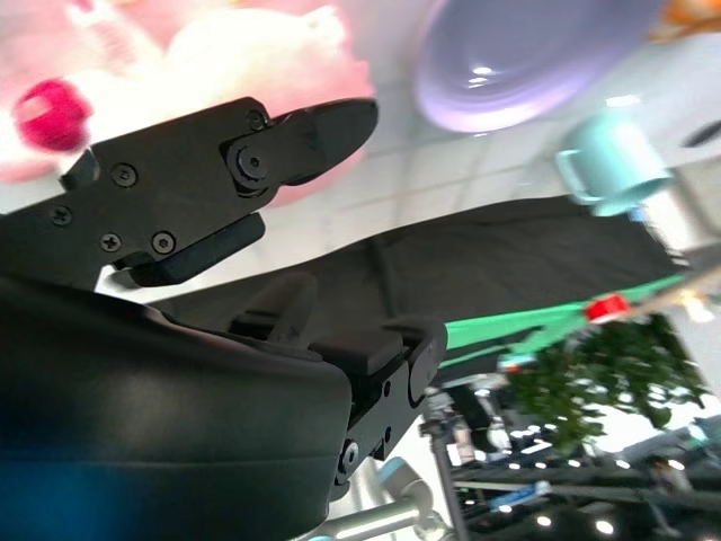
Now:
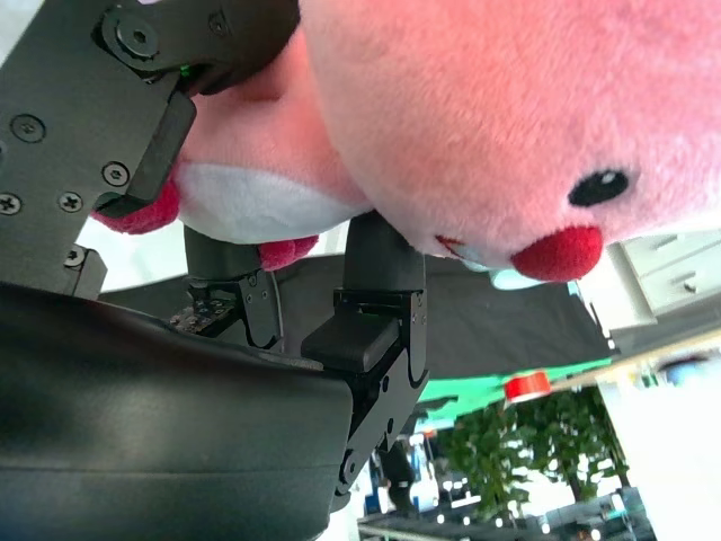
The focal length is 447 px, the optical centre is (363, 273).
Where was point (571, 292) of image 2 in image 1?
[635, 220]
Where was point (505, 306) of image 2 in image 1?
[578, 240]
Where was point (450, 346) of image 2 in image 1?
[535, 281]
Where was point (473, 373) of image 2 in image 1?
[558, 301]
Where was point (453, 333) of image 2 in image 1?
[536, 269]
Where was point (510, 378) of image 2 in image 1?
[590, 303]
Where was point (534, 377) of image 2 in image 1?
[611, 299]
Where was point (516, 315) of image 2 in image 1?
[588, 247]
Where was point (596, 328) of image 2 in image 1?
[663, 249]
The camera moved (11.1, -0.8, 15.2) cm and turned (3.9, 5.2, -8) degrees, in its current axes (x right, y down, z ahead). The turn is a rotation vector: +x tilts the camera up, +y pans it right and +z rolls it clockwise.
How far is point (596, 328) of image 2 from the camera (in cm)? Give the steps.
Same point in image 1: (663, 249)
Lens distortion: small
Corrected for the turn = (663, 249) rotated by (-3.9, -5.2, 8) degrees = (606, 317)
Disparity in y = 317 - 328 = -11 px
Pixels from centre = 317 - 273 = 44 px
Depth = (focal length * move down - pixels from centre * move ahead) / disparity = (447 * (-0.8) - 44 * 15.2) / (-11) = (-357.6 - 668.8) / (-11) = -1026.4 / (-11) = 93.3 cm
